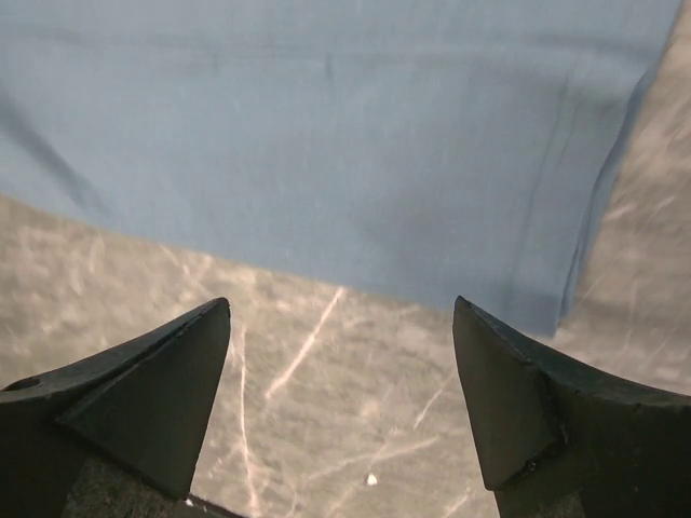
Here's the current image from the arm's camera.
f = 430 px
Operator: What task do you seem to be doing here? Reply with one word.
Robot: Folding
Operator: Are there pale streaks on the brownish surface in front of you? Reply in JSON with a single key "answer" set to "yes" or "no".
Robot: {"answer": "yes"}
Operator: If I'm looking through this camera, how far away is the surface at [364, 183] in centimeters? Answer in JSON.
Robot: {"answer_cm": 21.6}
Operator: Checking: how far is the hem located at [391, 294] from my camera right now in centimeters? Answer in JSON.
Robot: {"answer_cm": 22.7}
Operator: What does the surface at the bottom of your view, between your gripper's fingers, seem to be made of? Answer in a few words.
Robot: Scuffed stone or stone-look laminate
